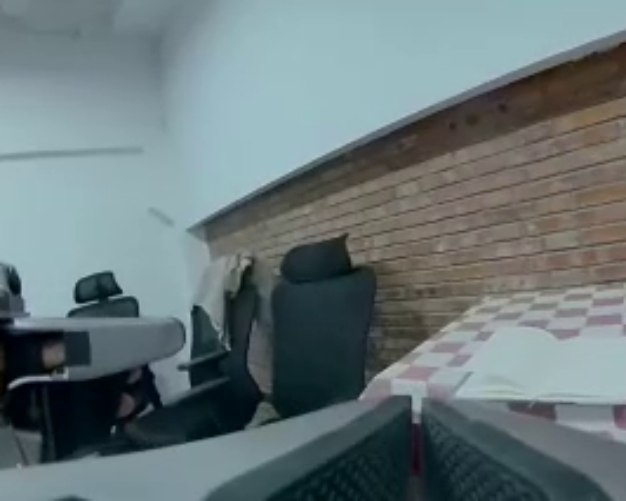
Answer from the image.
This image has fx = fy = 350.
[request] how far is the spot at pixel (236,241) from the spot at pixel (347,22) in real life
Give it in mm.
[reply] 1633 mm
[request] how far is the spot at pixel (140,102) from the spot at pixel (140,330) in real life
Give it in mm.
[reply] 3193 mm
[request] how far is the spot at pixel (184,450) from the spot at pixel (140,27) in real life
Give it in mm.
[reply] 3531 mm
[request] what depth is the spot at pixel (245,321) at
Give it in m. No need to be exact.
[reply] 1.83 m
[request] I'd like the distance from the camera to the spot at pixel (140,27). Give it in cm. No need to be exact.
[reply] 268 cm
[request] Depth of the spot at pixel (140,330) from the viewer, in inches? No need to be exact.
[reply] 8 in
